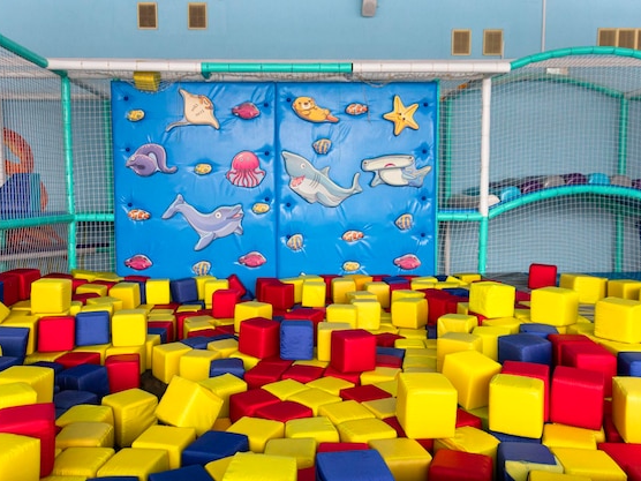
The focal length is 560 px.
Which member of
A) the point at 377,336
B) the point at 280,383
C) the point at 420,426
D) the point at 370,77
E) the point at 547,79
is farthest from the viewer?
the point at 547,79

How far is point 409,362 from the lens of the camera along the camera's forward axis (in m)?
2.68

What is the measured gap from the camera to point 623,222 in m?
6.29

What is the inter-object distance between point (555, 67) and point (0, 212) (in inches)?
174

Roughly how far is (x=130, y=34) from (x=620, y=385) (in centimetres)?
582

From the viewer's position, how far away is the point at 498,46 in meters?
6.10

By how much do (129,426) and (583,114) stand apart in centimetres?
579

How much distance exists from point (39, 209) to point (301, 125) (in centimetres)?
222

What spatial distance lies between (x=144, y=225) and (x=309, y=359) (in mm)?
2523

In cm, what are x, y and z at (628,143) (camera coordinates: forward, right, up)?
(619, 344, 108)

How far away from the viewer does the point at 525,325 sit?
2.82 m

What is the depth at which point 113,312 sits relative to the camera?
3150mm

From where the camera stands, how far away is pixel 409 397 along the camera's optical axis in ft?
6.26

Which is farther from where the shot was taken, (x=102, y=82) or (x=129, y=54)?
(x=129, y=54)

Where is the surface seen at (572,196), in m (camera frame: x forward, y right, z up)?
(6.24, 2.83, 0.49)

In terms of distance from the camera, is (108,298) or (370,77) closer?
(108,298)

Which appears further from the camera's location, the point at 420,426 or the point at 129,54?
the point at 129,54

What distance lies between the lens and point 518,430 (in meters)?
1.95

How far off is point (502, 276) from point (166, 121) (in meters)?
3.14

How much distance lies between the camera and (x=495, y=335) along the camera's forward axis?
2656mm

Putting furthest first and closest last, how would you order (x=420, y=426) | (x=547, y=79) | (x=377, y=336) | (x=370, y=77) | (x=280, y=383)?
(x=547, y=79) → (x=370, y=77) → (x=377, y=336) → (x=280, y=383) → (x=420, y=426)

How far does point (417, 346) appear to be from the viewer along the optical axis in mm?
2976

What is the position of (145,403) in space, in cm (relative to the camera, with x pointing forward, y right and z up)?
(223, -69, -65)
